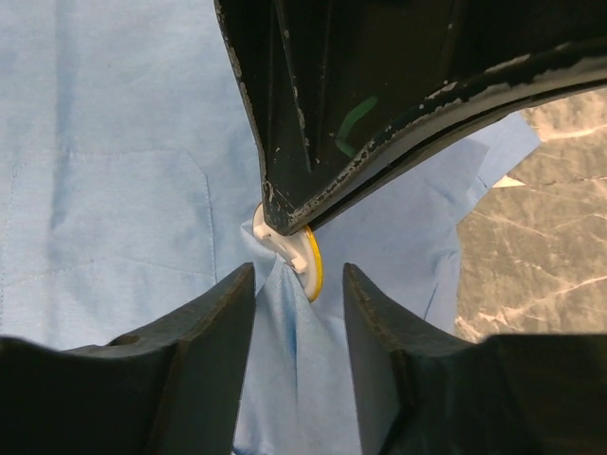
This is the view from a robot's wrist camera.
1. Next: the brooch at (305, 258) or the garment at (114, 142), which is closer to the camera?
the brooch
2. Could you check if the point at (312, 179) is closer to the camera than 20 centimeters? True or false?
true
3. the depth at the point at (330, 114) (cm)?
9 centimeters
4. Find which of the point at (542, 111) and the point at (30, 229) lies farther from the camera.
the point at (542, 111)
5. How far away does the point at (156, 100) sit from the point where this was shot (cm)?
25 centimeters
6. Tell me how far it is between the garment at (114, 142) and the point at (330, 114). (Unit: cm)
20 centimeters
7. Work out how far the point at (276, 398) is from the brooch at (305, 258). (Unit: cm)
13 centimeters
